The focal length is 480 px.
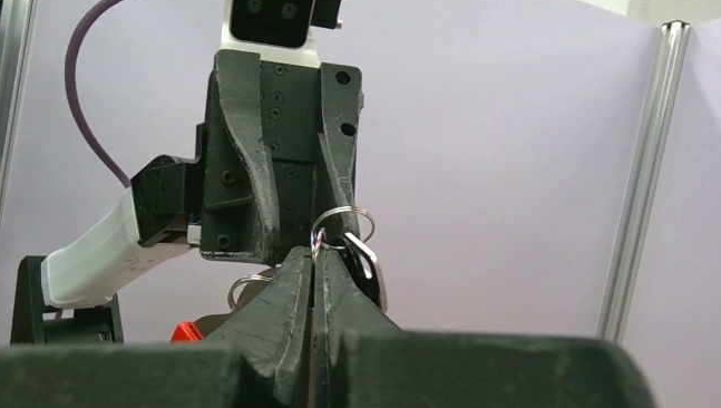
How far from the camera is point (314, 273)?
12.0 cm

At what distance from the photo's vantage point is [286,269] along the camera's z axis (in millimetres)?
120

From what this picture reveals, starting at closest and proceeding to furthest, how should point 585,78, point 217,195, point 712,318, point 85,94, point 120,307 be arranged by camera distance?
point 217,195
point 85,94
point 120,307
point 712,318
point 585,78

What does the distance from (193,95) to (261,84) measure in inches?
18.46

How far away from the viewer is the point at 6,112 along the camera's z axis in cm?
58.1

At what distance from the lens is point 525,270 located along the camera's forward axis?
859 millimetres

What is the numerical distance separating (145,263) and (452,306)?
56.0 centimetres

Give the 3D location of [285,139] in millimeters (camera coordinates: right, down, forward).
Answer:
(-37, -32, 234)

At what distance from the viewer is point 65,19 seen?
59.8 cm

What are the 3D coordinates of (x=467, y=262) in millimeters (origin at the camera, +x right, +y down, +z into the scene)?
(176, 98, 824)

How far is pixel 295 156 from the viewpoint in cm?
23.3

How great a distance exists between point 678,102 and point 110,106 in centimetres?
93.1

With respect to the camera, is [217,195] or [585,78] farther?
[585,78]

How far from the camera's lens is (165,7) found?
0.635 metres

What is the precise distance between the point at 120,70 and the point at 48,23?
108 mm

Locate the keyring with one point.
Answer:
(341, 222)

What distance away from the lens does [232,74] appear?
0.717ft

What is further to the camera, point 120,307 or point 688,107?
point 688,107
